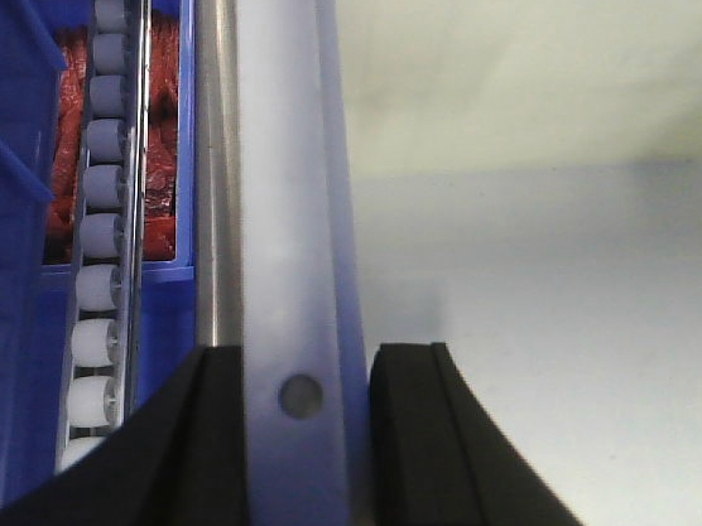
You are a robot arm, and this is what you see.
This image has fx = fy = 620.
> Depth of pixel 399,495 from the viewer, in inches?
It's about 3.0 inches away.
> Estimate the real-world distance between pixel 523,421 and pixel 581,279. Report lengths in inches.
Roughly 3.1 inches.
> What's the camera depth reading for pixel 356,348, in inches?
I'd estimate 3.8 inches.
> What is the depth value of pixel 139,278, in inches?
Roughly 15.8 inches.
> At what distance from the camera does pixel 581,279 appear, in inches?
About 13.0 inches from the camera.
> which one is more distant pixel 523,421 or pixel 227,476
Pixel 523,421, by depth.
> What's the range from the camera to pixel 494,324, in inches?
It's 12.5 inches away.
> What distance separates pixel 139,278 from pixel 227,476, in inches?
Best guess: 13.4 inches.
